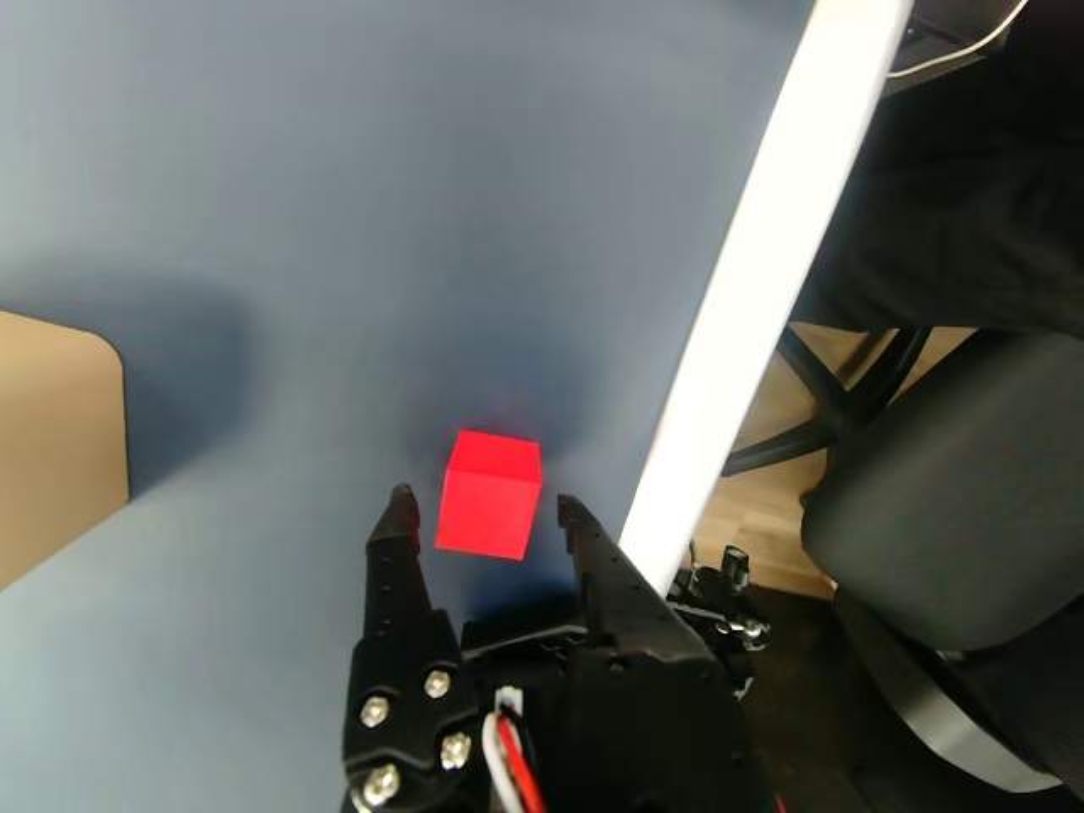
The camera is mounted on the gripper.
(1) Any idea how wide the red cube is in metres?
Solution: I'd estimate 0.032 metres.
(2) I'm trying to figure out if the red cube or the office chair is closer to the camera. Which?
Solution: Going with the red cube.
